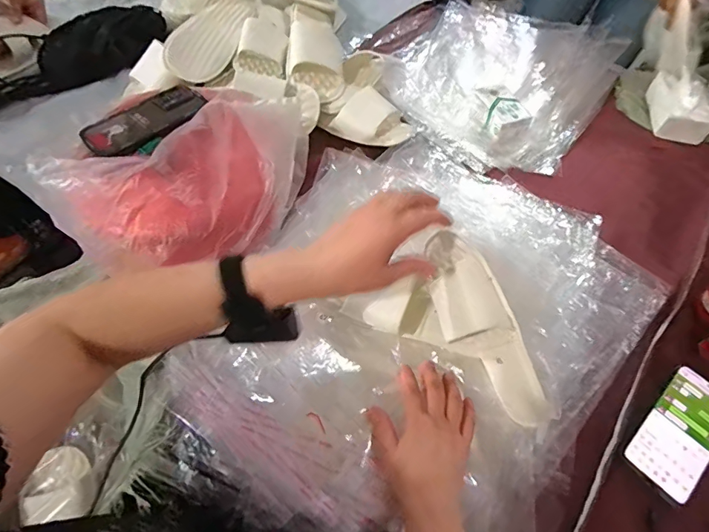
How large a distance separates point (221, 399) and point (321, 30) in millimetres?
741

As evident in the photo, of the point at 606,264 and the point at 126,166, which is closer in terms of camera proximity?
the point at 126,166

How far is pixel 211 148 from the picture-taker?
1.779 ft

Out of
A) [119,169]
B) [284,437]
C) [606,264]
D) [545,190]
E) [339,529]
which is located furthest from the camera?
[545,190]

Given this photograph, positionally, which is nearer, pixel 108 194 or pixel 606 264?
pixel 108 194

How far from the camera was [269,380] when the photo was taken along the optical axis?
1.572 ft

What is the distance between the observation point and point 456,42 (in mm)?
877

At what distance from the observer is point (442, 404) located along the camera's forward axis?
1.524 ft

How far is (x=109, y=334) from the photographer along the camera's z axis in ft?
1.151

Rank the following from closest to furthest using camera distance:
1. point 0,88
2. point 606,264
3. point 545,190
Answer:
point 606,264 → point 545,190 → point 0,88

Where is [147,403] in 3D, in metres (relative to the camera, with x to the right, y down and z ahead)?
(-0.268, 0.179, 0.555)

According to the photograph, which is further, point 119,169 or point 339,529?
point 119,169

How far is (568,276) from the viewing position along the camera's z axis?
0.587 m

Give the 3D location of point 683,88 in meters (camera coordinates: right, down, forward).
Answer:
(0.596, -0.322, 0.735)

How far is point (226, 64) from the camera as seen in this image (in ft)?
2.557

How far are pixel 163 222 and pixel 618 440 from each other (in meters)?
0.599

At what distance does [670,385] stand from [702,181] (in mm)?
427

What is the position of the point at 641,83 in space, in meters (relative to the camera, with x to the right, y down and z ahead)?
(0.610, -0.388, 0.866)

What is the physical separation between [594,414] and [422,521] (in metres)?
0.261

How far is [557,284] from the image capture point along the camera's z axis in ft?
1.894

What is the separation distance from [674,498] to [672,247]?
1.235ft

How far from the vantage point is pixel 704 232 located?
65.6cm

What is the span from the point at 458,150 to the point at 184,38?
0.546 metres
